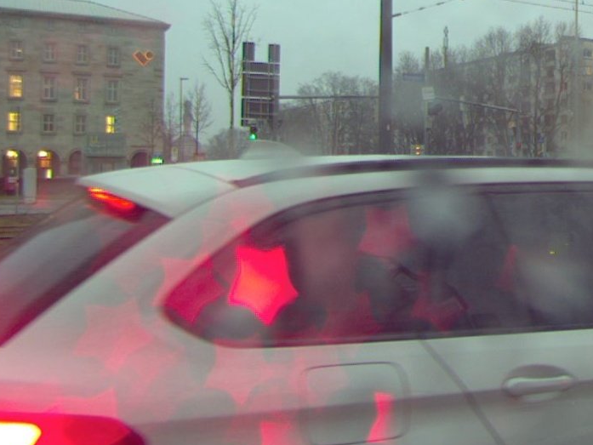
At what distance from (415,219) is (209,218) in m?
0.58

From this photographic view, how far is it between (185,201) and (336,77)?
2.09 feet

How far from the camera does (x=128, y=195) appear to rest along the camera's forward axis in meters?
2.14

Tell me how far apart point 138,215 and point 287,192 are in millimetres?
369

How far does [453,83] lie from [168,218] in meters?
22.0

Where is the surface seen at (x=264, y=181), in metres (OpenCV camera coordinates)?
(-0.08, -0.10, 2.20)

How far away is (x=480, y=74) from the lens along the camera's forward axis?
2313 centimetres

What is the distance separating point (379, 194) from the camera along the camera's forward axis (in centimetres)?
234

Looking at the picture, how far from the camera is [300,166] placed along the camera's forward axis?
2.29 metres

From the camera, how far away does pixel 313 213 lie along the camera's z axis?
226cm

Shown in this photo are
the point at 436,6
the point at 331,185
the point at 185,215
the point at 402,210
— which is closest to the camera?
the point at 185,215

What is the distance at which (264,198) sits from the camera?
214 cm

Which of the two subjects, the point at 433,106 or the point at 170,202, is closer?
the point at 170,202

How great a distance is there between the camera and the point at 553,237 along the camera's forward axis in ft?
8.27

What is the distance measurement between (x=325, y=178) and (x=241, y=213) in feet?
0.85

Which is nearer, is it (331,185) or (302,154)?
(331,185)

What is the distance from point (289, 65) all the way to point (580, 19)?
1371 centimetres

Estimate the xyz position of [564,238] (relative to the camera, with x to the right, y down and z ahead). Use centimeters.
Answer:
(86, 5, 261)

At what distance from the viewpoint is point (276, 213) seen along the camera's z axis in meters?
2.22

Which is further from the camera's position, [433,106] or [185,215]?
[433,106]

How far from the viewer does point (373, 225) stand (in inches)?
91.3

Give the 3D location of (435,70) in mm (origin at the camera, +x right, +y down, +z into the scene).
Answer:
(3871, -4152, 23302)

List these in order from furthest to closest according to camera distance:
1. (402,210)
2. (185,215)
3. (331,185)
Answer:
(402,210)
(331,185)
(185,215)
